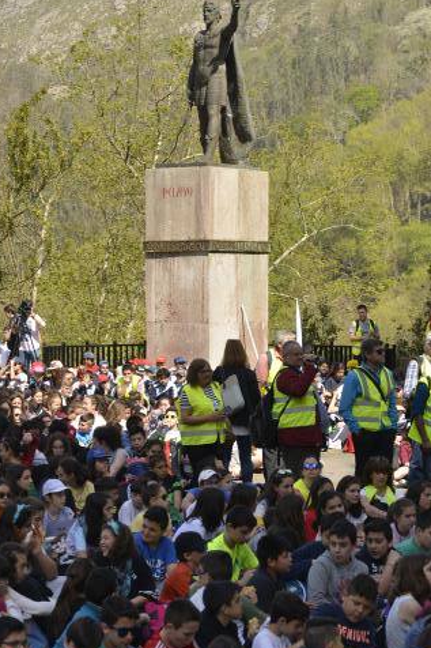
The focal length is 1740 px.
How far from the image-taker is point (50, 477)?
13.0 meters

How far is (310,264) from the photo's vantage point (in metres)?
50.4

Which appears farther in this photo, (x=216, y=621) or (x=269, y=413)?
(x=269, y=413)

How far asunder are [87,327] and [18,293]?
4.85 metres

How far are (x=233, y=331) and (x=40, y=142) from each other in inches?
625

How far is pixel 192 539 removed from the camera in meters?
9.83

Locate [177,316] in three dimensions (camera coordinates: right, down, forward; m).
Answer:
(-0.48, -0.09, 21.77)

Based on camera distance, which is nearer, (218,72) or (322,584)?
(322,584)

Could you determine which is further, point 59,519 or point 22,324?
point 22,324

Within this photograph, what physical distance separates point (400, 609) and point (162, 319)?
1342cm

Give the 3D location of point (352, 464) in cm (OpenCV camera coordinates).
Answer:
(150, 154, 1906)

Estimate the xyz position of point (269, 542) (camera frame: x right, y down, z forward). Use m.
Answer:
(0.30, 1.20, 9.53)

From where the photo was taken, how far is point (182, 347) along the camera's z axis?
72.1ft

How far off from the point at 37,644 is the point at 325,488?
309cm

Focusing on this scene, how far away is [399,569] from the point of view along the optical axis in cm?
900

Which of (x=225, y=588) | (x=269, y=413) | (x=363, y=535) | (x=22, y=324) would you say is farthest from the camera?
(x=22, y=324)

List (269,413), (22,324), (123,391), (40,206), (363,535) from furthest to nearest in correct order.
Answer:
(40,206) > (22,324) > (123,391) > (269,413) > (363,535)

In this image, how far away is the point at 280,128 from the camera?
51317 millimetres

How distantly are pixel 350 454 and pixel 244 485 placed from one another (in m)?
8.86

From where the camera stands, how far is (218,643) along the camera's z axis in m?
7.07

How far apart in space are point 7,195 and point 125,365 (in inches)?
585

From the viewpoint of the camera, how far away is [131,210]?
4358cm

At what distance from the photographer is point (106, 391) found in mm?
21689
